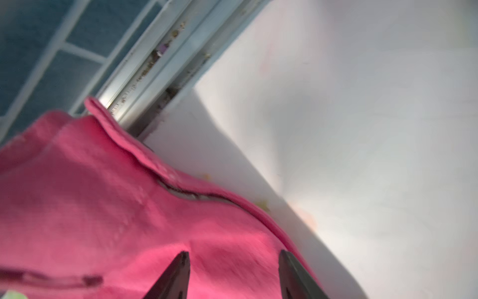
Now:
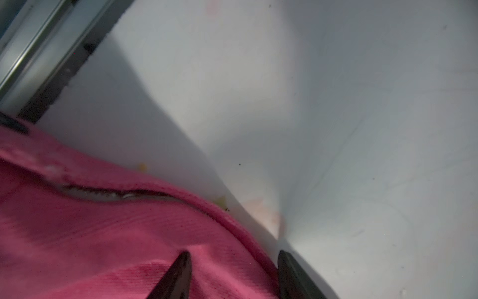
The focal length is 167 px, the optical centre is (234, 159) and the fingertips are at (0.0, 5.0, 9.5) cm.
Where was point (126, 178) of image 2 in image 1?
[202, 185]
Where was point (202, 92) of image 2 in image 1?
[254, 123]
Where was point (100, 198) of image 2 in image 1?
[186, 197]
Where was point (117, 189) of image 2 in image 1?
[198, 192]
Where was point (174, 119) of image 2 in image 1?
[234, 142]
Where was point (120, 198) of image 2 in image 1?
[197, 198]
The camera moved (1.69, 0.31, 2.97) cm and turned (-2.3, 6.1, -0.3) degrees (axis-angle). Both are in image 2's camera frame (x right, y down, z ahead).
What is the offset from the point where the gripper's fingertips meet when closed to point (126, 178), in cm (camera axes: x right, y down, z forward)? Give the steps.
In image 1: (202, 185)
Lens distortion: small
Corrected for the turn = (202, 185) rotated by (2.3, -6.1, 0.3) degrees = (183, 179)
Disparity in x = 183 − 126 = 57 px
Pixels from centre = 183 − 234 = -51 px
Depth = (focal length × move right − pixels from centre × move ahead) ÷ disparity = (167 × 1.69 − (-51) × 2.97) ÷ 57 = (282.23 − (-151.47)) ÷ 57 = 433.7 ÷ 57 = 7.6 cm
Right of the camera = (x − centre x) × depth ÷ focal length = (126 − 234) × 7.6 ÷ 167 = -4.9 cm
Down from the camera = (y − centre y) × depth ÷ focal length = (178 − 159) × 7.6 ÷ 167 = 0.9 cm
From the fingertips = (right, down, depth) − fingertips = (-4.9, 0.9, 7.6) − (0.0, 5.0, 9.5) = (-4.9, -4.1, -1.9) cm
Between the fingers? no
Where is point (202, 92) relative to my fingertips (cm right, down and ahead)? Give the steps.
In image 1: (254, 123)
Lens distortion: small
Corrected for the turn = (254, 123) rotated by (2.3, -6.1, 0.3) degrees = (236, 116)
Disparity in x = 236 − 202 = 34 px
Pixels from centre = 236 − 234 = 2 px
Depth = (focal length × move right − pixels from centre × move ahead) ÷ disparity = (167 × 1.69 − 2 × 2.97) ÷ 34 = (282.23 − 5.94) ÷ 34 = 276.29 ÷ 34 = 8.1 cm
Right of the camera ≈ -1.5 cm
Down from the camera ≈ -3.0 cm
From the fingertips = (right, down, depth) − fingertips = (-1.5, -3.0, 8.1) − (0.0, 5.0, 9.5) = (-1.5, -8.0, -1.4) cm
Between the fingers? no
